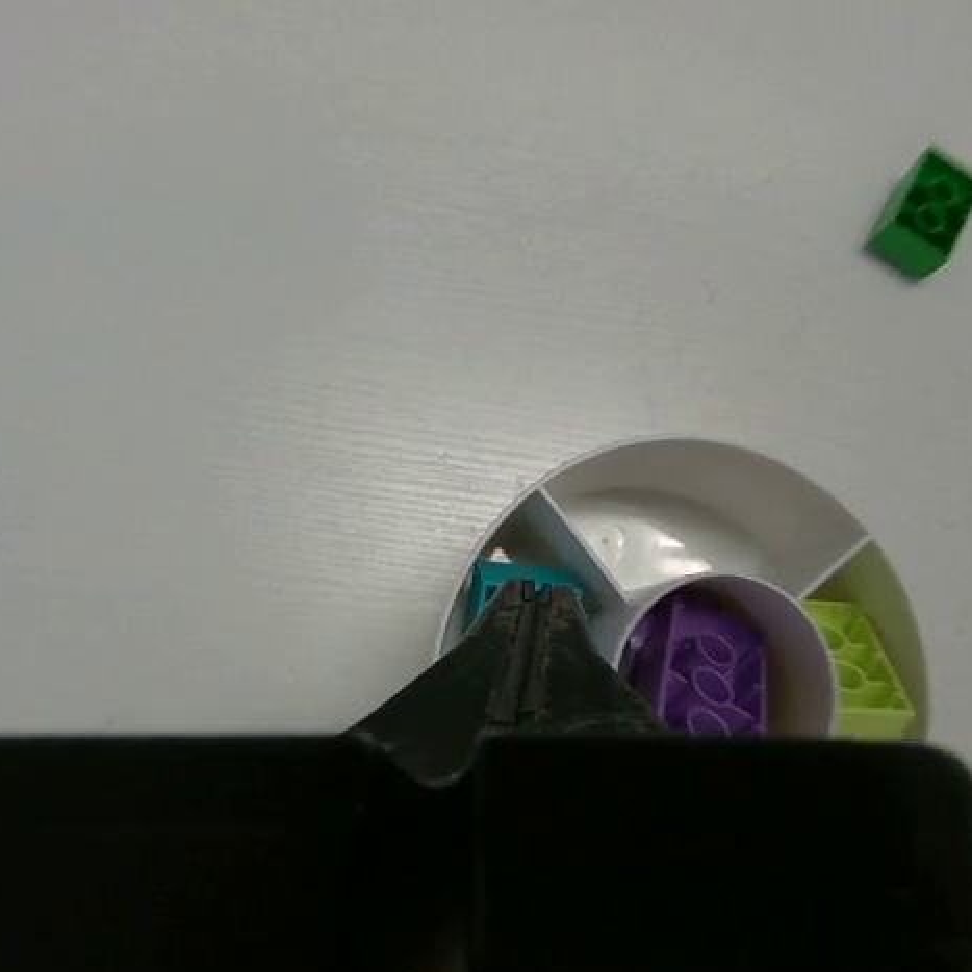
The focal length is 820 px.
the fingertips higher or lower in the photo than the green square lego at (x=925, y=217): lower
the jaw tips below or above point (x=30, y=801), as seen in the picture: above
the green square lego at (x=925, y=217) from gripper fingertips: 0.31 meters
